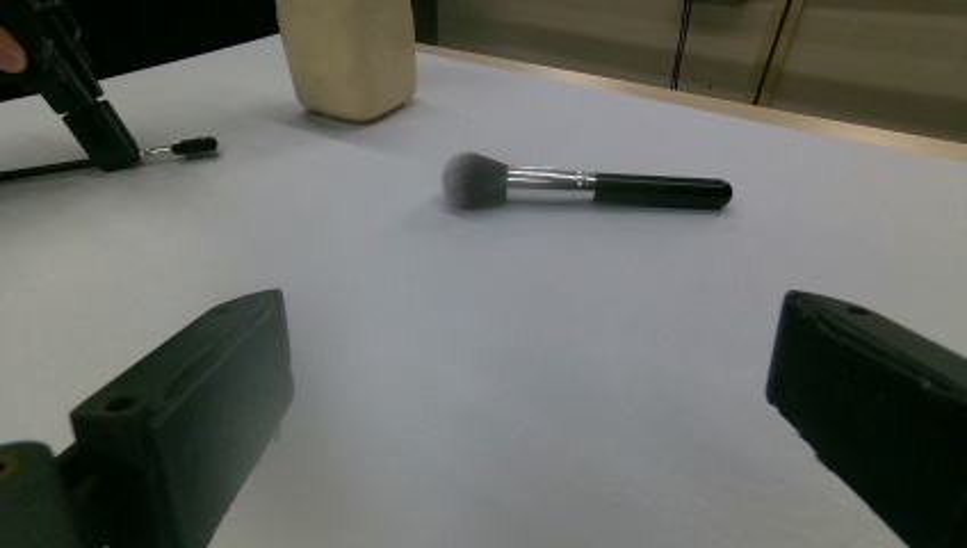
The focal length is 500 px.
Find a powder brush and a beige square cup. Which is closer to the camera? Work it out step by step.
Powder brush: pixel (582, 186), depth ≈ 28.3 cm
Beige square cup: pixel (345, 51), depth ≈ 34.7 cm
Comparison: 28.3 < 34.7
Closer: powder brush
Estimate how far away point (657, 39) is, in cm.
137.1
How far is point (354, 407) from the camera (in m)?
0.18
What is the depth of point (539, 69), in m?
0.56
